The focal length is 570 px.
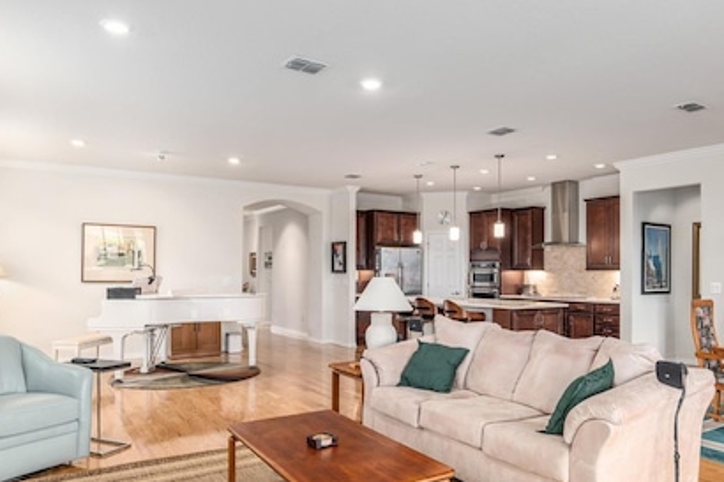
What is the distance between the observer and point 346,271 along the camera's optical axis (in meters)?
9.92

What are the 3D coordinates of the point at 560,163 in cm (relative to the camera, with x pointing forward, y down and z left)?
(739, -100, -260)

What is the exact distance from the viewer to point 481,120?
539 centimetres

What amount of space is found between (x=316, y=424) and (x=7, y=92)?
3.74 metres

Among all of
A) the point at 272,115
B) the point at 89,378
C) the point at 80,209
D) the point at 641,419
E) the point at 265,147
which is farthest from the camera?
the point at 80,209

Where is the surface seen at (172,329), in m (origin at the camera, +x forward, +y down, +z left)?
(8.27, 1.27, 2.68)

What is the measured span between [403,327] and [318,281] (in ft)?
7.18

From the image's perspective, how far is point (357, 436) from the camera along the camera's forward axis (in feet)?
9.84

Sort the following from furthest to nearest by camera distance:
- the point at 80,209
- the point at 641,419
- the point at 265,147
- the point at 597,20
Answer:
1. the point at 80,209
2. the point at 265,147
3. the point at 597,20
4. the point at 641,419

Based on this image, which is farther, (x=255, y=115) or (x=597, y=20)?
(x=255, y=115)

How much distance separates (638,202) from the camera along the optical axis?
284 inches

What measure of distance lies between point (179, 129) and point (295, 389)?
2.94 meters

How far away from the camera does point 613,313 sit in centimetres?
778

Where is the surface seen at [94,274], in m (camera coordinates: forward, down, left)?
(8.26, 0.49, 3.71)

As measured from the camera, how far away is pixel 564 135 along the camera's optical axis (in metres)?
5.87

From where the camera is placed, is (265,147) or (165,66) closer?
(165,66)

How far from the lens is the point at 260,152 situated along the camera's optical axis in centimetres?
702

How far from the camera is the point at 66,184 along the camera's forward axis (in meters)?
8.16

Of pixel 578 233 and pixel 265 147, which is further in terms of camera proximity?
pixel 578 233

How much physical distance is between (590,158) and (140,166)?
5903 millimetres

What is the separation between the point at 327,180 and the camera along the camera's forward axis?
9079 millimetres

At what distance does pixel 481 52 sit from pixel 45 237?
262 inches

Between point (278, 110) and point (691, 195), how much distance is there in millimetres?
5872
